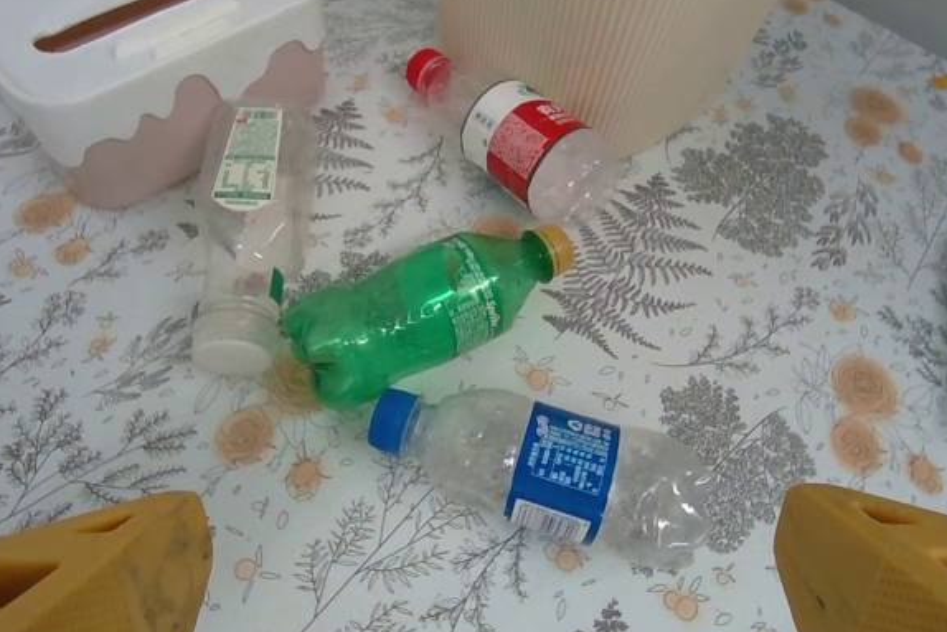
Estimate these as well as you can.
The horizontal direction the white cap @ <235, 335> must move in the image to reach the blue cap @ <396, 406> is right.
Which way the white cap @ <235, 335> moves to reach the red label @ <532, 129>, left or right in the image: right.
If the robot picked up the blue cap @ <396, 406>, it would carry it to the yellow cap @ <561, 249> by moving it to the right in the frame.
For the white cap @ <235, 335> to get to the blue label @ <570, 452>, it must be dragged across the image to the right.
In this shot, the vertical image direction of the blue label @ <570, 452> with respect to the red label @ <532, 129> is down.
